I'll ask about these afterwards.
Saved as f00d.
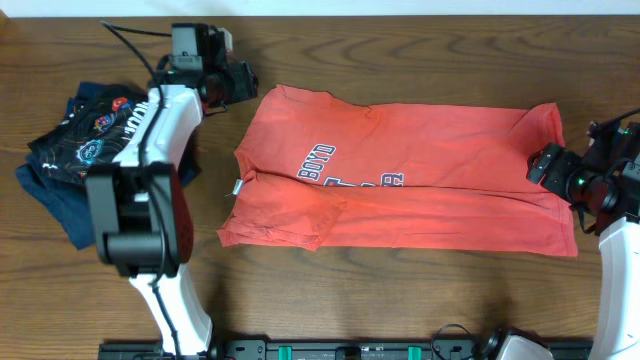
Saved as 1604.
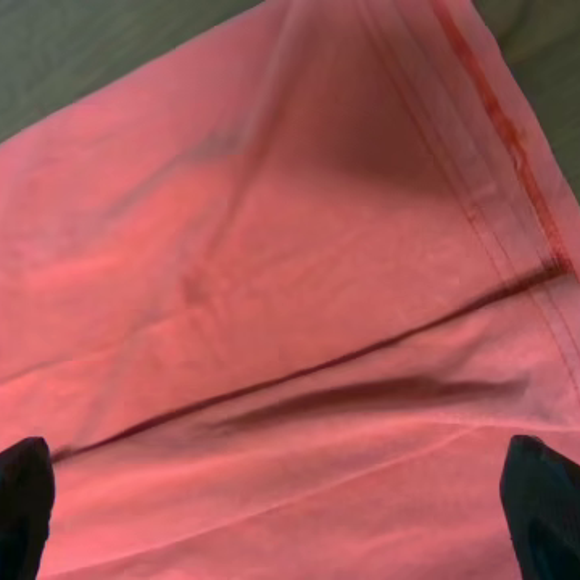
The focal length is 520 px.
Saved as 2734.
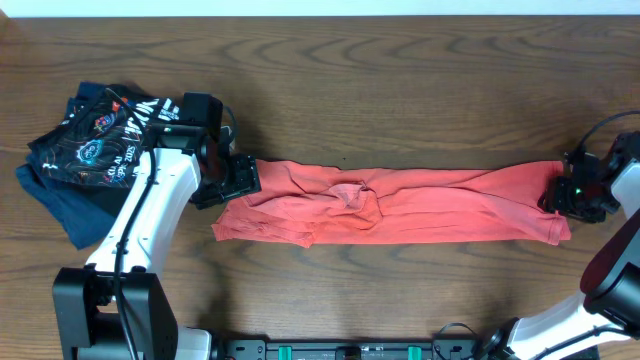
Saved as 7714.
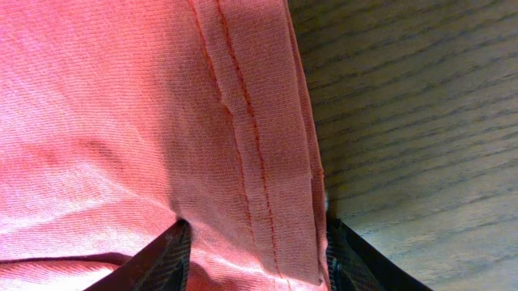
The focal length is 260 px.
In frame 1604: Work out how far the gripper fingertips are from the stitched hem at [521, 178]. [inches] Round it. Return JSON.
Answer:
{"estimate_in": 8}
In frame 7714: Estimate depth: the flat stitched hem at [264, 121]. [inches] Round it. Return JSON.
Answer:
{"estimate_in": 3}
